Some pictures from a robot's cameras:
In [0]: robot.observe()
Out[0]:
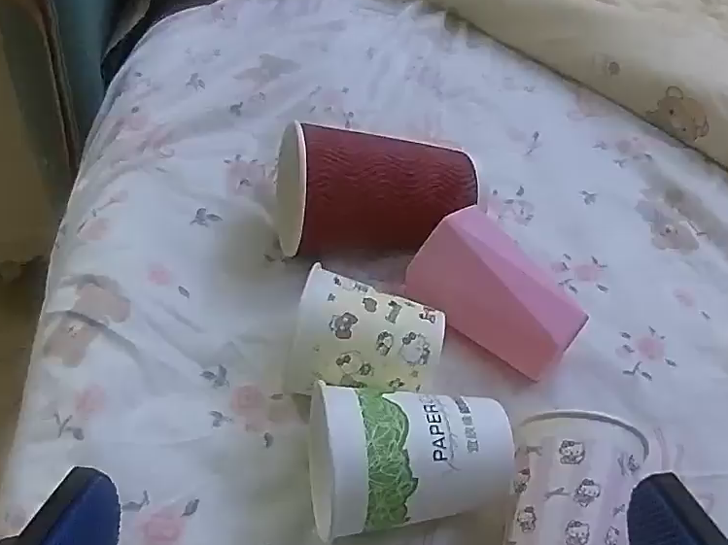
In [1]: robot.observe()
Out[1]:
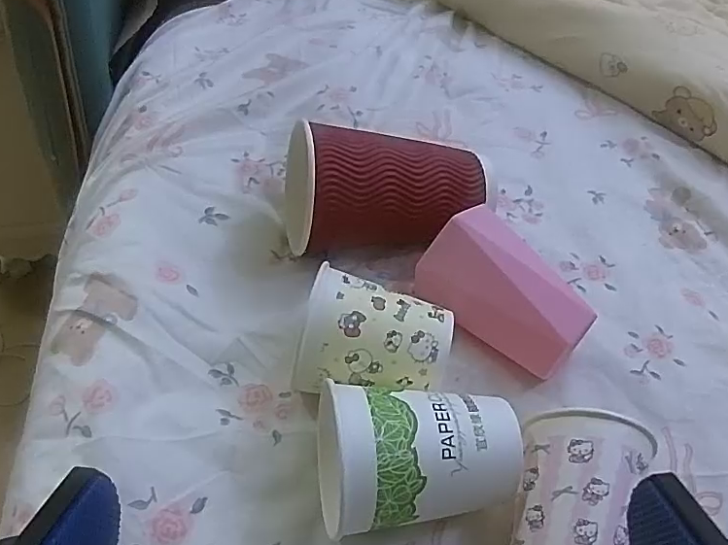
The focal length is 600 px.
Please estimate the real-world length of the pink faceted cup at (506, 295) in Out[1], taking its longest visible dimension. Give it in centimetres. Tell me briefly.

About 10 centimeters, I think.

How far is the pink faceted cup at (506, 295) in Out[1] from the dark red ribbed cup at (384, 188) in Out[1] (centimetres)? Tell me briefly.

10 centimeters or so.

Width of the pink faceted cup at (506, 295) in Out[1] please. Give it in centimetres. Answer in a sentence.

That'd be about 6 centimeters.

